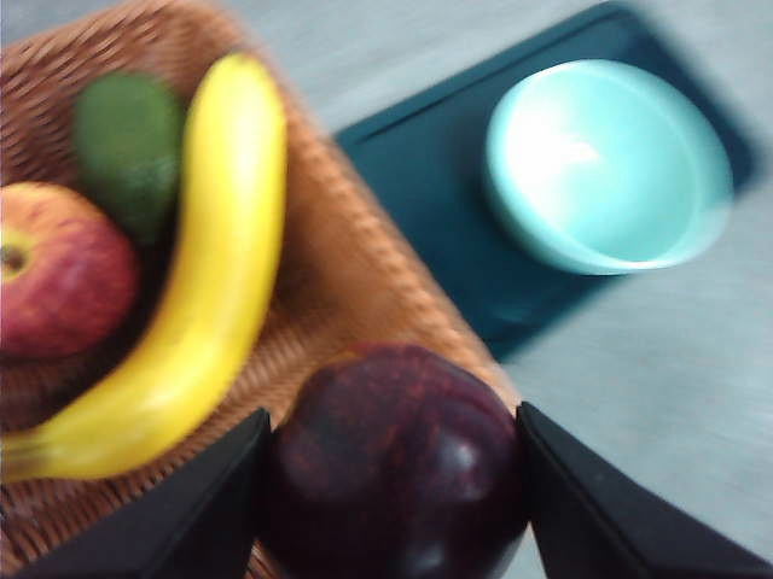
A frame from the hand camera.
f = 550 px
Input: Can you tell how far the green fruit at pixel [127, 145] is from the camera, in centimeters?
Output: roughly 24.4 centimeters
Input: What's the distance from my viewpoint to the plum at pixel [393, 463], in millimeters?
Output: roughly 95 millimeters
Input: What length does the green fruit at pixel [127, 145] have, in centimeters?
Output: roughly 7.4 centimeters
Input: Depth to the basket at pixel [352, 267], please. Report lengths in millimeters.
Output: roughly 263 millimeters
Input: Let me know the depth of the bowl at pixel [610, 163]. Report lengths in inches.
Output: roughly 13.4 inches
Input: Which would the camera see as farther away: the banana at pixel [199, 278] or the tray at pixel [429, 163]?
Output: the tray
